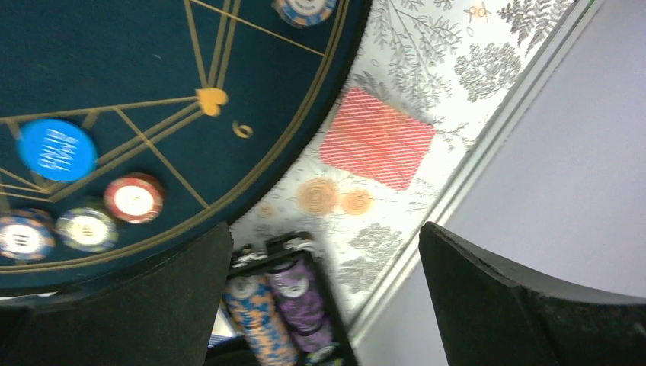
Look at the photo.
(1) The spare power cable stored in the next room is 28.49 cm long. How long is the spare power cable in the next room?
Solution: The spare power cable is 28.49 cm long.
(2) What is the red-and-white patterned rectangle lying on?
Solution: The white cloth with grey leaf patterns
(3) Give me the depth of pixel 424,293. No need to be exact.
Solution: 378 millimeters
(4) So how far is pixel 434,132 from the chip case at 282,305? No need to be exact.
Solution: 214 millimeters
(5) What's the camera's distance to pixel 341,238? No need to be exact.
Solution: 343 millimeters
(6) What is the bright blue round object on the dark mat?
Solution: It is a blue disc that looks like a game chip.
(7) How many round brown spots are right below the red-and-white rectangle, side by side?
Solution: Two
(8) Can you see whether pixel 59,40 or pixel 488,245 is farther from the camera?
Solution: Pixel 488,245
